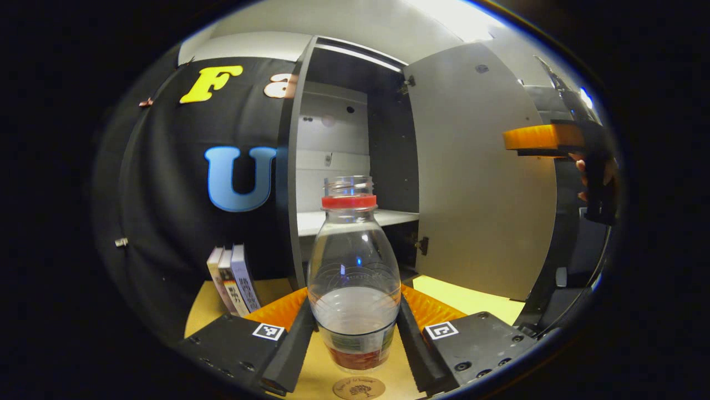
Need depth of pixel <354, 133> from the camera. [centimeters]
68.2 centimeters from the camera.
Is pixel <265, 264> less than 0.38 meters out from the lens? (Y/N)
N.
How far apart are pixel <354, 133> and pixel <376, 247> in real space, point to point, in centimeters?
About 68.4 centimeters, straight-line.
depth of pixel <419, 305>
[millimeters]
Depth: 96 millimeters.
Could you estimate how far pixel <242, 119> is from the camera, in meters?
Around 0.597 meters.
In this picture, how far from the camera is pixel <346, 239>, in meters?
About 0.095 meters from the camera.
